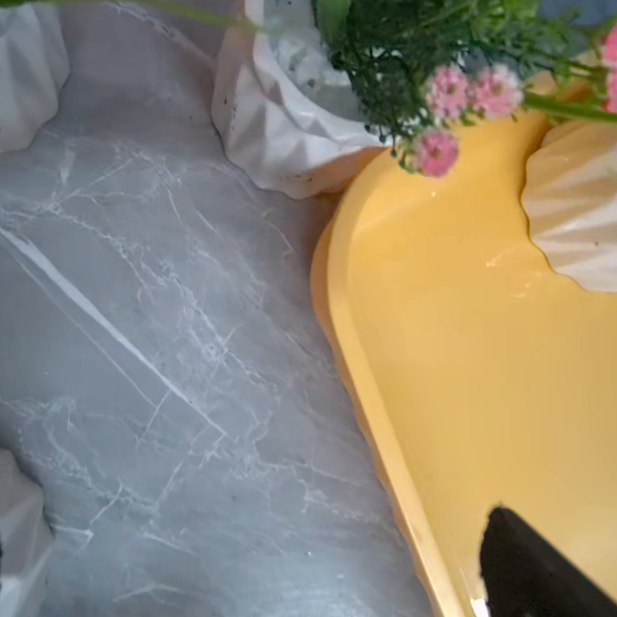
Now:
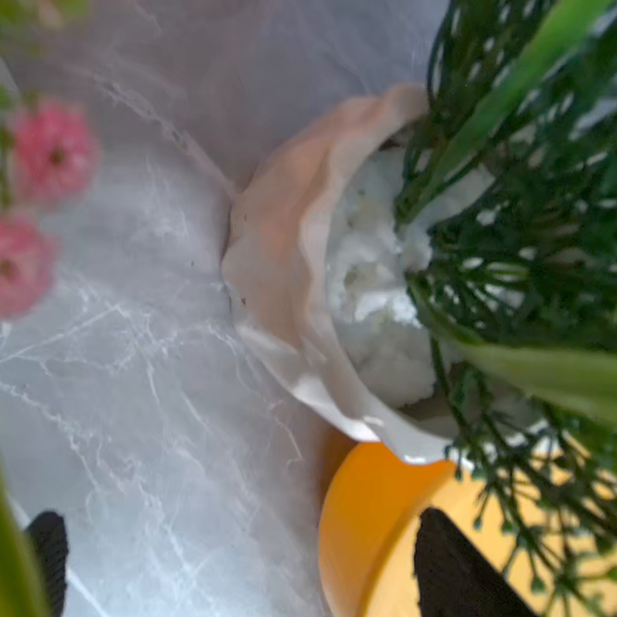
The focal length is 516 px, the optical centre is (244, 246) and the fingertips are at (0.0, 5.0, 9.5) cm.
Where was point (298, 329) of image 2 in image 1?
[258, 73]
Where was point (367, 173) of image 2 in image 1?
out of view
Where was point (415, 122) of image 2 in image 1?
out of view
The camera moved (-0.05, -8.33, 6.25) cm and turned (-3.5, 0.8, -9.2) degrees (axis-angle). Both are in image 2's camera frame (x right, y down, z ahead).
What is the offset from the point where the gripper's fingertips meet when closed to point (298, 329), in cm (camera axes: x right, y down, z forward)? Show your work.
Same point in image 1: (258, 73)
Lens distortion: small, but non-square pixels can throw off triangulation
Depth ≈ 11.4 cm
Right of the camera = (x - centre x) · depth / focal length = (298 - 244) · 11.4 / 516 = 1.2 cm
Down from the camera = (y - centre y) · depth / focal length = (329 - 246) · 11.4 / 516 = 1.8 cm
Offset = (right, down, depth) - fingertips = (1.2, 1.8, 11.4) - (0.0, 5.0, 9.5) = (1.2, -3.2, 1.9) cm
Between the fingers? no
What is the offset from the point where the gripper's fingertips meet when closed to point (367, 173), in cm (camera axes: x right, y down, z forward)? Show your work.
Same point in image 1: out of view, so can't triangulate
Depth ≈ 12.4 cm
Right of the camera ≈ 3.0 cm
Down from the camera ≈ -1.6 cm
Offset = (right, down, depth) - fingertips = (3.0, -1.6, 12.4) - (0.0, 5.0, 9.5) = (3.0, -6.6, 2.9) cm
Between the fingers? no
